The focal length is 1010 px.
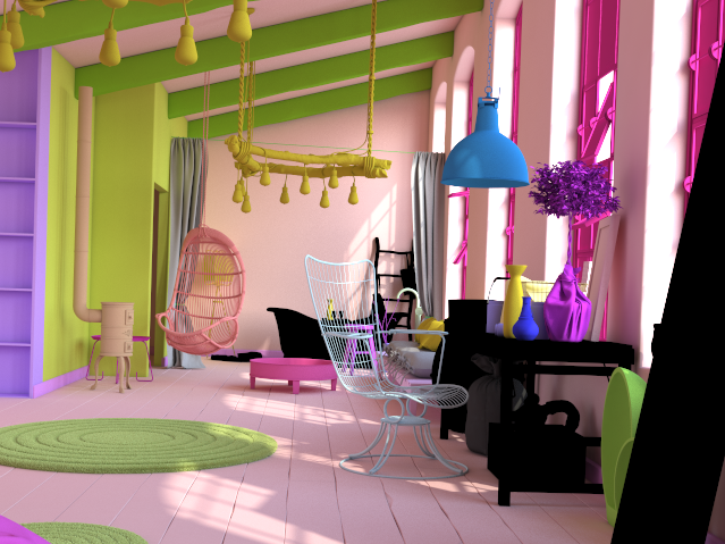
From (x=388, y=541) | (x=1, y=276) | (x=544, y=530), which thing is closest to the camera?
(x=388, y=541)

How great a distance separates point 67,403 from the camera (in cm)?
828

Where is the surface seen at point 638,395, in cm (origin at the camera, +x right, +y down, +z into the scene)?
(122, 55, 444)

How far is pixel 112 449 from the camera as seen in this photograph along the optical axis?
19.2ft

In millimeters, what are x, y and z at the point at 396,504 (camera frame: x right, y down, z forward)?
(166, 1135, 4871)

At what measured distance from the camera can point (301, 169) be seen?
406 inches

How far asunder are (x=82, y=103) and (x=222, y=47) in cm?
149

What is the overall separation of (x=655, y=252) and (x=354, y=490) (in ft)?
6.38

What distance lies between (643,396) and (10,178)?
6223mm

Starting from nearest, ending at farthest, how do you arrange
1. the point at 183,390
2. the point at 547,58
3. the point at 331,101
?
the point at 547,58
the point at 183,390
the point at 331,101

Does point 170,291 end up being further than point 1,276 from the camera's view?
Yes

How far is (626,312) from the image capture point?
5.24 metres

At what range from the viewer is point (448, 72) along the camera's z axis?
12414 millimetres

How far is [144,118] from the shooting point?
1080 centimetres

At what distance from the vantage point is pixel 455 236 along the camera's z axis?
1200 cm

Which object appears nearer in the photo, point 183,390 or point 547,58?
point 547,58

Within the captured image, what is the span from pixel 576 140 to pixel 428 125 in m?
7.26

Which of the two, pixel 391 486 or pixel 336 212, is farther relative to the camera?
pixel 336 212

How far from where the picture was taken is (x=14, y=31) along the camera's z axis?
15.6ft

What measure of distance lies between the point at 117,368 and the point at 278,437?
3.63 m

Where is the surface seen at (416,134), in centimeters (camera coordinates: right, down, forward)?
(76, -193, 1425)

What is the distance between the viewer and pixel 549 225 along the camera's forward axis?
709cm

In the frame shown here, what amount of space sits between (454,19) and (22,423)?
22.5ft
